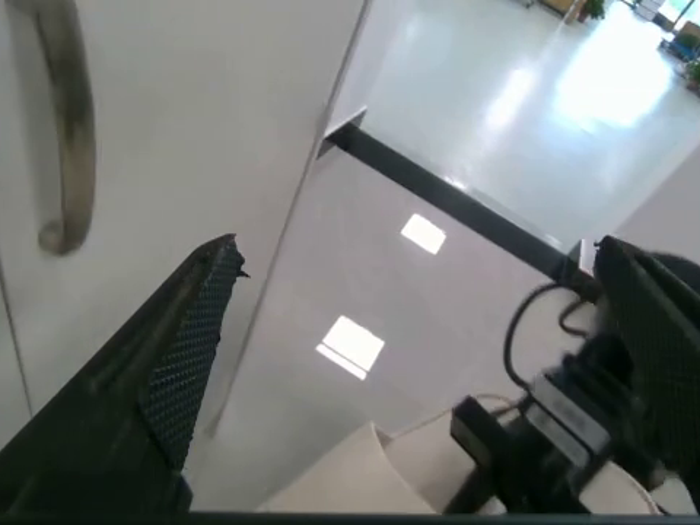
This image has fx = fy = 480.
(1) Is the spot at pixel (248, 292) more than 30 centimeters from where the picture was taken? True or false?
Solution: True
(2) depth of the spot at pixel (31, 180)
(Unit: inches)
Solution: Estimated at 8.6 inches.
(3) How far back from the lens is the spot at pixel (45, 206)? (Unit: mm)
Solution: The depth is 233 millimeters.
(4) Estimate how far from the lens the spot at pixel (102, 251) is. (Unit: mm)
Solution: The spot at pixel (102, 251) sits about 283 millimeters away.
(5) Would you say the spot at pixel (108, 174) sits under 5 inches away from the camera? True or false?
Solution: False
